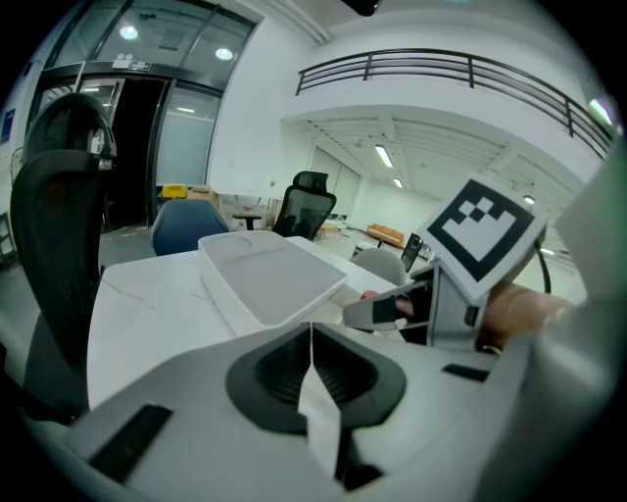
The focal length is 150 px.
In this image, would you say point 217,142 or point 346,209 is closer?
point 217,142

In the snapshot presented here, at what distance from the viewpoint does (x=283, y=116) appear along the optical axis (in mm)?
2253

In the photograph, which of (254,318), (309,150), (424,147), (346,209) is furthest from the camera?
(346,209)

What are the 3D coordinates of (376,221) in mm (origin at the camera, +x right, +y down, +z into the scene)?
(2680, -1247, 5760)

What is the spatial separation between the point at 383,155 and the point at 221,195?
10.786 feet

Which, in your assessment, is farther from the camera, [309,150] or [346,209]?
[346,209]

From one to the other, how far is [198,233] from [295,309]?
2.708 feet

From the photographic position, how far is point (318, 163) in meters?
3.823

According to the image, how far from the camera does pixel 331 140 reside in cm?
349.4

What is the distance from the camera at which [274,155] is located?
8.734 ft

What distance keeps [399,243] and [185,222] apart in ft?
20.958

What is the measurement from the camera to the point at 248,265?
230 millimetres

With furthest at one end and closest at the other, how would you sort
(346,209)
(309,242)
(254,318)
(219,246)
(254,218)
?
(346,209) > (254,218) > (309,242) > (219,246) > (254,318)

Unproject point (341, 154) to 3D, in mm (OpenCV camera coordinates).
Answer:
(927, -3032, 4104)

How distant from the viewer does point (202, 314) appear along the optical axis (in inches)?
8.01

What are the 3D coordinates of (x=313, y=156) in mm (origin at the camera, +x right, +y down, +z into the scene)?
(60, -2544, 3570)

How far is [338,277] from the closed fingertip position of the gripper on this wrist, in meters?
0.160

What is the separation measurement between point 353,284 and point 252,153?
296.2 cm

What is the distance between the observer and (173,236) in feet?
1.948

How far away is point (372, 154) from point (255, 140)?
3.144 metres

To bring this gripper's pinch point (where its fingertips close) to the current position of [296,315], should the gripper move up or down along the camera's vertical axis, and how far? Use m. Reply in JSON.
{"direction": "down", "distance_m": 0.023}

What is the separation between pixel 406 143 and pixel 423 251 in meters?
4.574

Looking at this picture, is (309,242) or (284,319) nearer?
(284,319)

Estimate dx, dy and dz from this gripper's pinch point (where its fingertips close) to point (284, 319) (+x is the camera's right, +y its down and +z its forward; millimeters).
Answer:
(-39, 24, 48)

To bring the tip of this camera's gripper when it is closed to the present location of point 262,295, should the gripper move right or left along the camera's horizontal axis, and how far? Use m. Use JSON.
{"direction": "left", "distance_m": 0.072}

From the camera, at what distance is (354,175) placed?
5.329m

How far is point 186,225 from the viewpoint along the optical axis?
2.125ft
